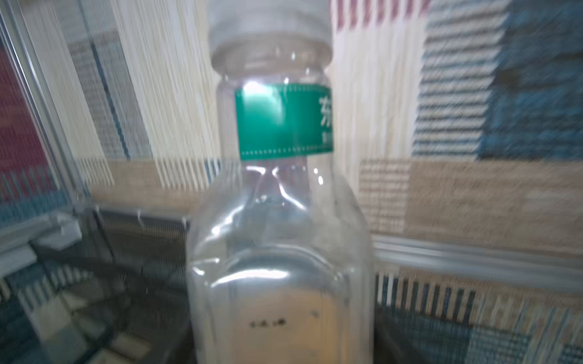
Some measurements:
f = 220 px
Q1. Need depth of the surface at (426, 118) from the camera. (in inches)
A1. 10.9 in

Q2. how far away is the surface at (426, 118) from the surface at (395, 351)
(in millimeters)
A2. 282 mm

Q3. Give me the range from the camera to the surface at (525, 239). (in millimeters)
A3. 295 mm

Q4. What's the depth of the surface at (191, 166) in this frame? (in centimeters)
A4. 42.0 cm

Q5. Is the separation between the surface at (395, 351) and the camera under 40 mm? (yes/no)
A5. no

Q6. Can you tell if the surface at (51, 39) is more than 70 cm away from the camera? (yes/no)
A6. no

